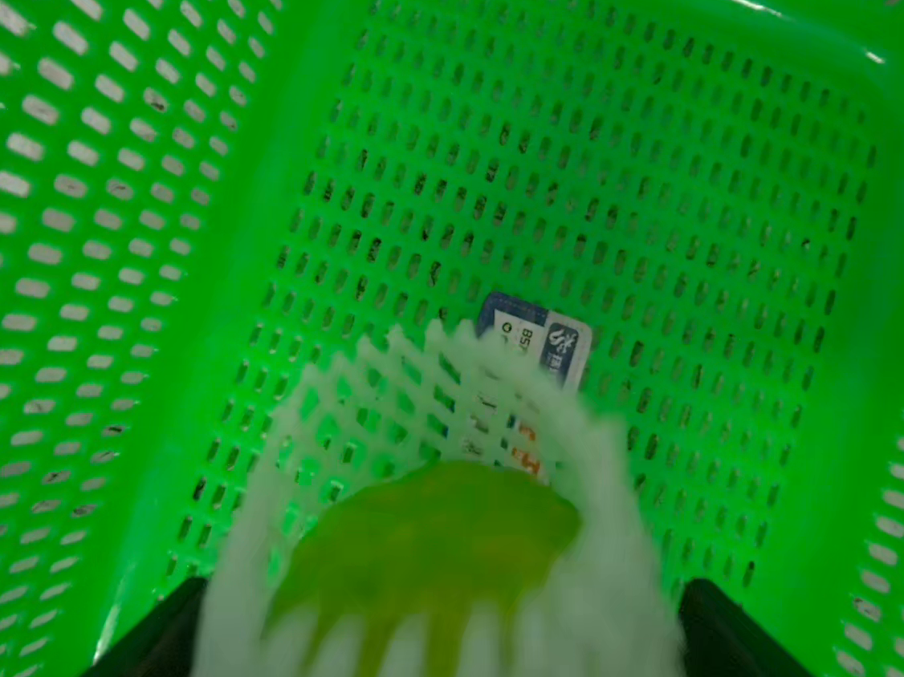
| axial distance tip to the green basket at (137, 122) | 69 millimetres. |
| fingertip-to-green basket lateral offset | Left 76 millimetres. |
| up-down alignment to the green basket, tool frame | Up 68 millimetres. |
